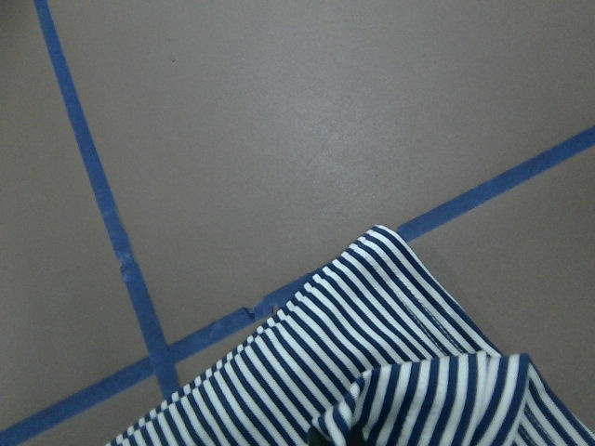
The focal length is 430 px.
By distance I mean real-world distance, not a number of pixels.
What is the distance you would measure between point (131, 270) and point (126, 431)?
7.9 centimetres

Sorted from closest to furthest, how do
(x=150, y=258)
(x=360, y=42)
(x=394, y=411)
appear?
1. (x=394, y=411)
2. (x=150, y=258)
3. (x=360, y=42)

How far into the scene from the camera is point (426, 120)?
254mm

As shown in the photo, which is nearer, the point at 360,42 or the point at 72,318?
the point at 72,318

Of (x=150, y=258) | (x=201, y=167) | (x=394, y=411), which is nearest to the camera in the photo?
(x=394, y=411)

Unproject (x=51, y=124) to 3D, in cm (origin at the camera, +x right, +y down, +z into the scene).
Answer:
(-16.4, -6.4, 28.5)

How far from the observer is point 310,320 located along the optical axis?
0.206 m

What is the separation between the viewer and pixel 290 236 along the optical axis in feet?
0.762

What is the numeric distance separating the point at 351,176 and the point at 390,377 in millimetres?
111

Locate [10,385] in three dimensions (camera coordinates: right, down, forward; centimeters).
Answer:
(-14.4, 8.2, 21.4)

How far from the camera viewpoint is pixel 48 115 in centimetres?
28.9

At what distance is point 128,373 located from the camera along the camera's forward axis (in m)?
0.210

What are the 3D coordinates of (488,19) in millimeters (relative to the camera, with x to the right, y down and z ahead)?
(125, -134, 283)

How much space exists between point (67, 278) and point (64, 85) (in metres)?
0.146

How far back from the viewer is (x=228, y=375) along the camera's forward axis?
0.658 feet

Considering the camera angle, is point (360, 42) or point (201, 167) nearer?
point (201, 167)

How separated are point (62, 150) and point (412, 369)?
0.245m

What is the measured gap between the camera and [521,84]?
25.8 cm

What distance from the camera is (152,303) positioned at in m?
0.224

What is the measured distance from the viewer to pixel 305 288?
0.709 ft

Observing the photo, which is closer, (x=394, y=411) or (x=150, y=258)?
(x=394, y=411)

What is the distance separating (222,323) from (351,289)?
0.067 m

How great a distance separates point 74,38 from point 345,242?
0.258 metres
